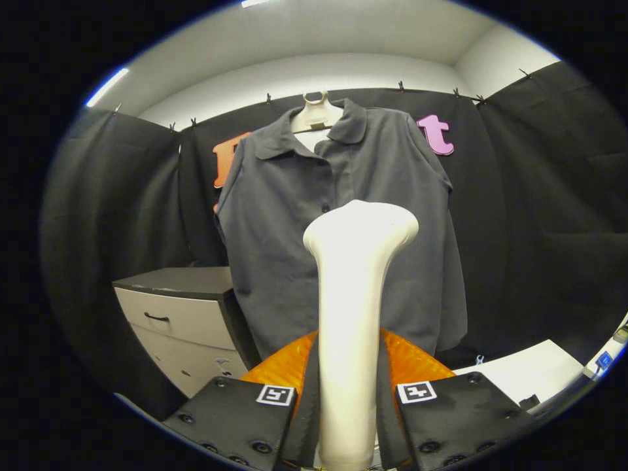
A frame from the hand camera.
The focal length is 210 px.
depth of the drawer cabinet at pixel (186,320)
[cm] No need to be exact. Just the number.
43

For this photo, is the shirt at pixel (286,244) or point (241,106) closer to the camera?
shirt at pixel (286,244)

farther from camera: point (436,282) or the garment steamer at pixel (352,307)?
point (436,282)

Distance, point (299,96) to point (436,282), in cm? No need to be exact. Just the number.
139

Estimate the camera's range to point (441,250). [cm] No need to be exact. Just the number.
31

